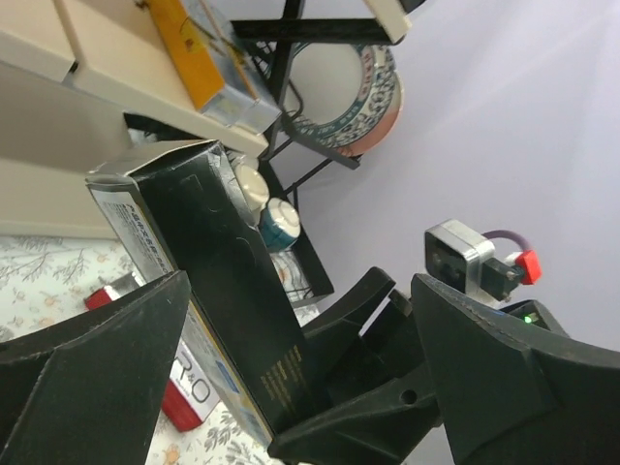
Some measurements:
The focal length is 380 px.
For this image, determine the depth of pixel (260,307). Looks like 17.6 cm.
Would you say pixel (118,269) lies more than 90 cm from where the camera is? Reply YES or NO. NO
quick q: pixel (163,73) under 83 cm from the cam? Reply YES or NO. YES
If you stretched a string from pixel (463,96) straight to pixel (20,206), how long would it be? Estimated: 74.5 cm.
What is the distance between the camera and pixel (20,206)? It's 39.6 cm away.
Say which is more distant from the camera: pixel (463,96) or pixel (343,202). Looks like pixel (343,202).
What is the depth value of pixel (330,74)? It's roughly 63.1 cm from the lens.
